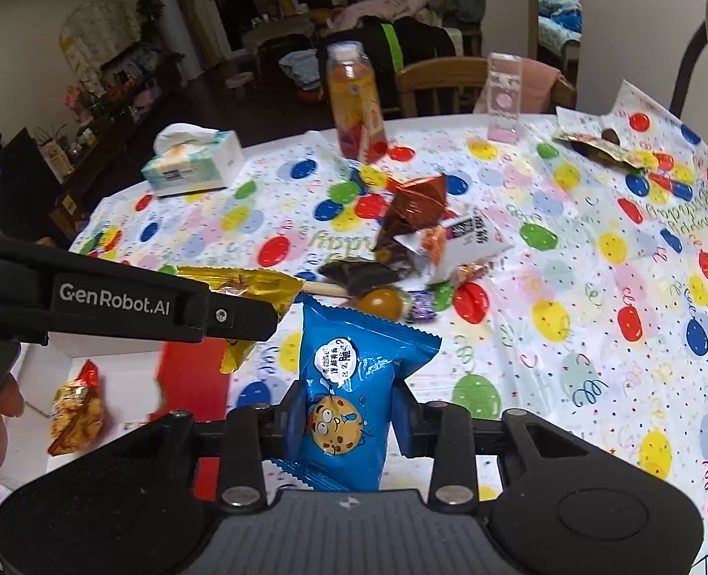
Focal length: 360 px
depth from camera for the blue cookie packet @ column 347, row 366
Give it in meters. 0.133 m
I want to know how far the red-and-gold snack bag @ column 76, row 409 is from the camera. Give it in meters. 0.274 m
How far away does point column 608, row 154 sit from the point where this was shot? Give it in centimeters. 43.0 cm
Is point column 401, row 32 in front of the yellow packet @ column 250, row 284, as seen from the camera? no
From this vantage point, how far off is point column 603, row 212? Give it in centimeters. 37.4 cm
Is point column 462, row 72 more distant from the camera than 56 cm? yes
